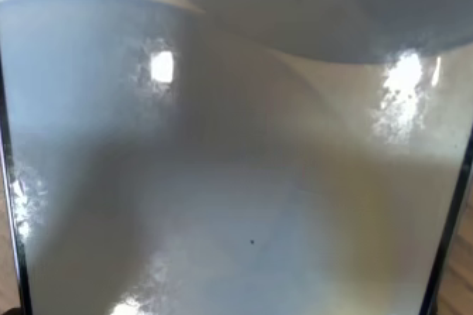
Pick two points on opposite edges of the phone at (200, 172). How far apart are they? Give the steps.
Physical span ~ 7.9 cm
Opposite edges: (3, 172), (472, 172)
Span in the image = 472 - 3 = 469 px
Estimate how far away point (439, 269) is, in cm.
8.2
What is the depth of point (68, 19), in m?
0.069
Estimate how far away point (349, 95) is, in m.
0.072
